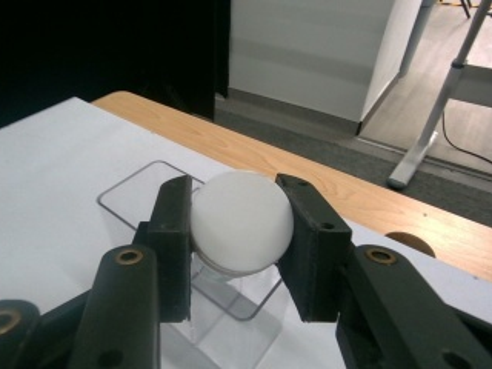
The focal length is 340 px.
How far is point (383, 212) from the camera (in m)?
0.376
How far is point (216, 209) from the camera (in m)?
0.089
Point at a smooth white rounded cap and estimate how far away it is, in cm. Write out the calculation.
Position in the image: (242, 212)
Opposite edges: (242, 171), (242, 275)
Apparent span = 275 - 171 = 104 px
True span ≈ 2.9 cm
Depth = focal length × true span / apparent span = 340 × 2.9 / 104 = 9.5 cm
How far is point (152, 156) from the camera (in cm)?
44.2
